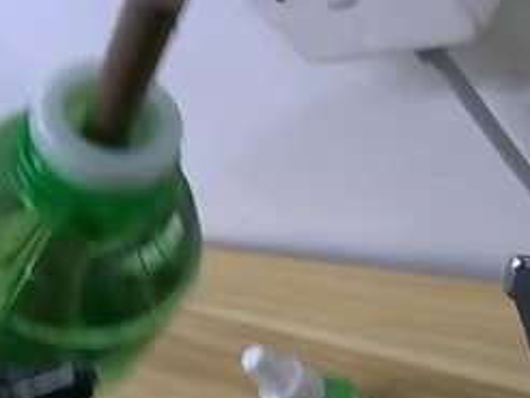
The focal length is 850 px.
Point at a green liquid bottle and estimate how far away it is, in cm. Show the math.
Pixel: (65, 244)
Edges: (64, 72), (64, 360)
Apparent size = 360 - 72 = 288 px
Real size ~ 4.4 cm
Distance from the camera = focal length * real size / apparent size = 850 * 4.4 / 288 = 13.0 cm
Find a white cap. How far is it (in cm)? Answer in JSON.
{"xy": [291, 388], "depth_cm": 40.5}
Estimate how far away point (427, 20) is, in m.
0.265
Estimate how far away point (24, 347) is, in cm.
12.9
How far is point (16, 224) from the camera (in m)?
0.123
